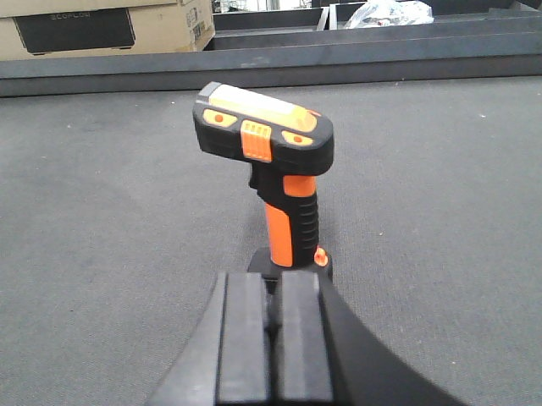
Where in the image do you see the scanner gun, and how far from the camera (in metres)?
(276, 169), 0.301 metres

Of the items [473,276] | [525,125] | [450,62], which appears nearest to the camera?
[473,276]

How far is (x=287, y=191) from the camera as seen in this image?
1.049 ft

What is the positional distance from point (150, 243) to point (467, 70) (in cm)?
65.1

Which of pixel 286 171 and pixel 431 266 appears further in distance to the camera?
pixel 431 266

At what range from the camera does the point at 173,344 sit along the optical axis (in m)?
0.35

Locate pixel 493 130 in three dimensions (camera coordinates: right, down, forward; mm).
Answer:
(317, -87, 611)

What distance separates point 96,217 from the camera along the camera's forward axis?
0.51 m

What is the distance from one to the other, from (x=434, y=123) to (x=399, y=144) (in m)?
0.09

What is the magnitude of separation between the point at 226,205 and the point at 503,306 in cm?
30.4

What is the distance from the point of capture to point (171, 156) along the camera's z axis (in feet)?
2.07

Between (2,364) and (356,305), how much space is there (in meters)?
0.29

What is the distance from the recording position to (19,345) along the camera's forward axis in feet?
1.18

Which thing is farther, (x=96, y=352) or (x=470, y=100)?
(x=470, y=100)

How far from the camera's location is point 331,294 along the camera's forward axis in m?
0.11

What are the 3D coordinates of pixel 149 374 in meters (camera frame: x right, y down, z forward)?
(-0.095, 0.141, 0.326)

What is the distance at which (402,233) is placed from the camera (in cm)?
44.0

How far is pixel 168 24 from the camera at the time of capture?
2.772 ft
